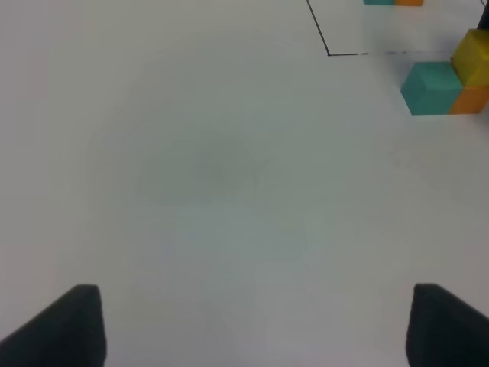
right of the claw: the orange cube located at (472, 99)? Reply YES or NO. YES
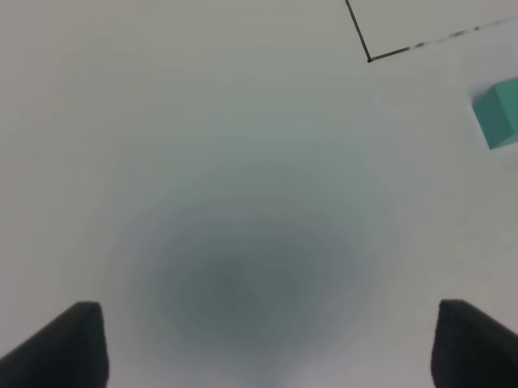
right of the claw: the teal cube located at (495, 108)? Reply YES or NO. YES
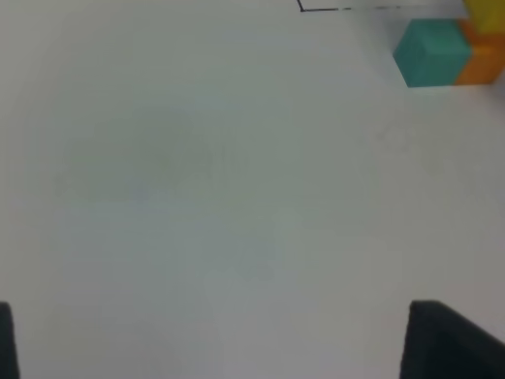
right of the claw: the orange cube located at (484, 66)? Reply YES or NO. YES
